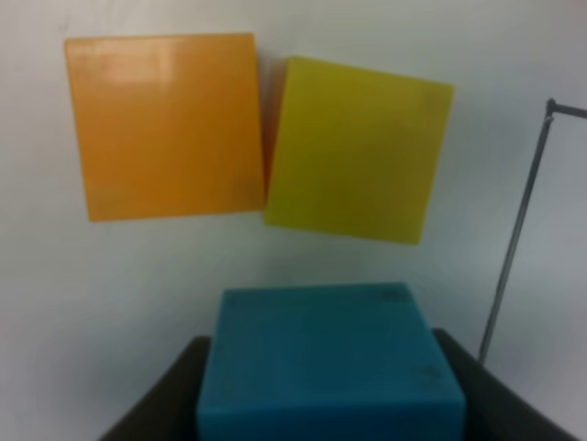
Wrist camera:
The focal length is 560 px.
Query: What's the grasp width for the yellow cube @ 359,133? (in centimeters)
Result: about 4.2 centimeters
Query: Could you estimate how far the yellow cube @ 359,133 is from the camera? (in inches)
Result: about 5.3 inches
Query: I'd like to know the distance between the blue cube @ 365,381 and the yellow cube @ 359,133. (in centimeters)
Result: about 6.0 centimeters
